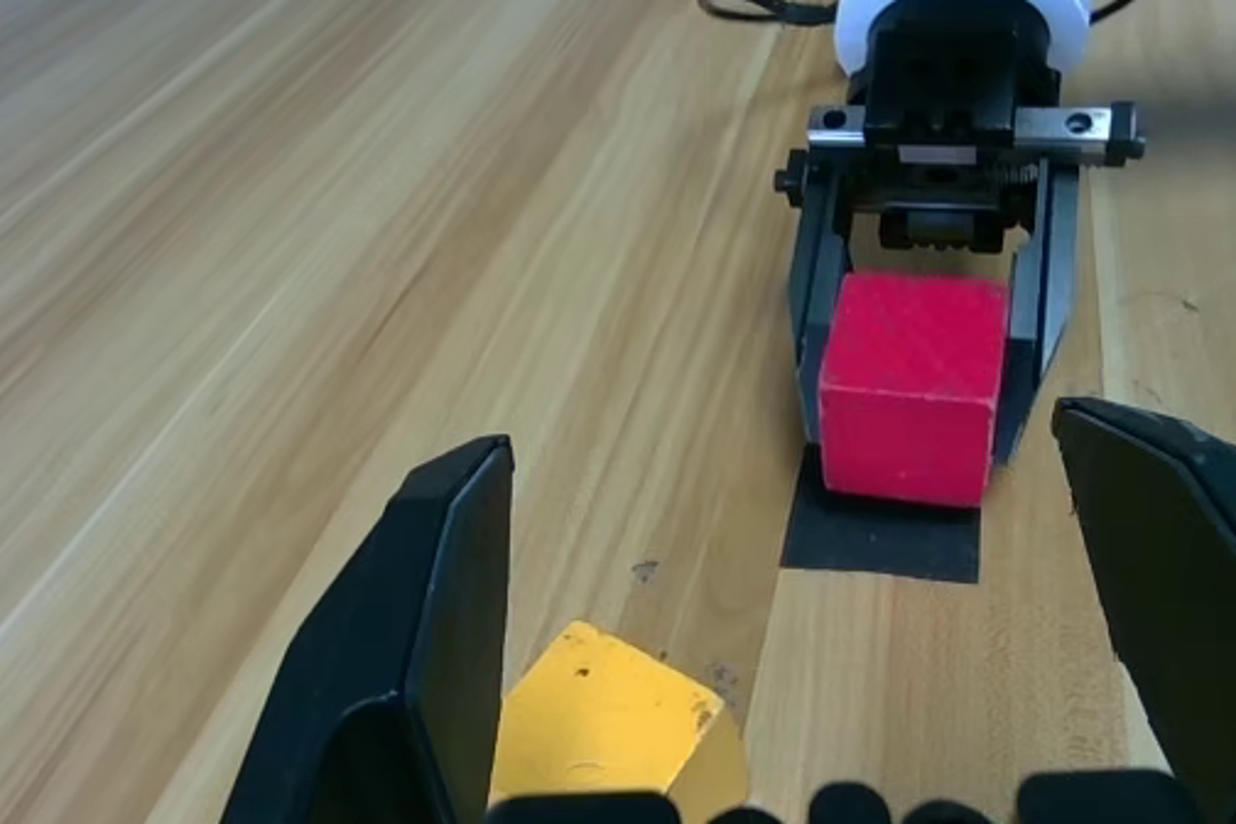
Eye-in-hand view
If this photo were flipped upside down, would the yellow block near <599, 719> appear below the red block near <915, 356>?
no
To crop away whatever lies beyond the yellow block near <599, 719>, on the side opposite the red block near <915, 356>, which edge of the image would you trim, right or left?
left
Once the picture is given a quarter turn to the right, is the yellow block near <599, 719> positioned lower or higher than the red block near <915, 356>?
higher
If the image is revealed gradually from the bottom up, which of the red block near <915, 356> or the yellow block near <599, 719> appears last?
the red block
